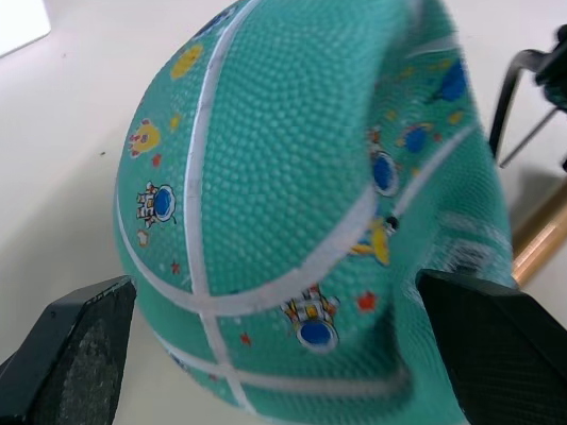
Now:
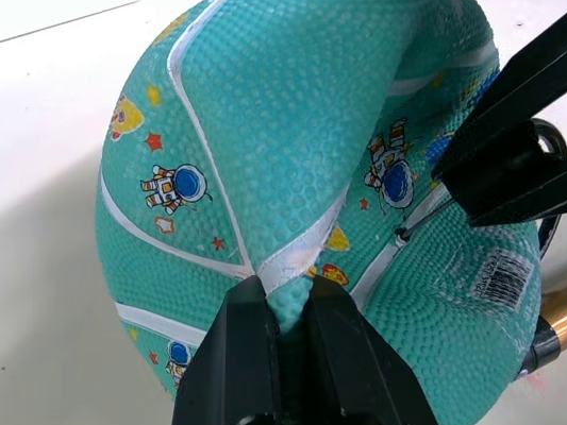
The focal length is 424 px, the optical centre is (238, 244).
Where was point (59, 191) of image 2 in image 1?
[40, 247]
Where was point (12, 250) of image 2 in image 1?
[9, 317]
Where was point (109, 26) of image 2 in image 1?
[39, 65]
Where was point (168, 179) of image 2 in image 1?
moved
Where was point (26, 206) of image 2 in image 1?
[10, 269]
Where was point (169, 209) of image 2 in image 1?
moved
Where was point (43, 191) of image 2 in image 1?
[23, 250]
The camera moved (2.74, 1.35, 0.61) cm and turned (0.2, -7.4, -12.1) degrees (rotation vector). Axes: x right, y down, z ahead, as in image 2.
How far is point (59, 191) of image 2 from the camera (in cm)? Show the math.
In image 1: (40, 247)
Lens distortion: small
Corrected for the turn = (40, 247) rotated by (-0.2, 7.4, 12.1) degrees = (106, 214)
Disparity in x = 106 - 59 = 47 px
Pixels from centre = 106 - 238 = -132 px
Depth = (focal length · move right - pixels from centre · move ahead) / disparity = (424 · 2.74 - (-132) · 0.61) / 47 = (1161.76 - (-80.52)) / 47 = 1242.28 / 47 = 26.4 cm
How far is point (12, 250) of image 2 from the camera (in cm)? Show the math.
In image 1: (9, 317)
Lens distortion: small
Corrected for the turn = (9, 317) rotated by (-0.2, 7.4, 12.1) degrees = (66, 273)
Disparity in x = 66 - 12 = 54 px
Pixels from centre = 66 - 238 = -172 px
Depth = (focal length · move right - pixels from centre · move ahead) / disparity = (424 · 2.74 - (-172) · 0.61) / 54 = (1161.76 - (-104.92)) / 54 = 1266.68 / 54 = 23.5 cm
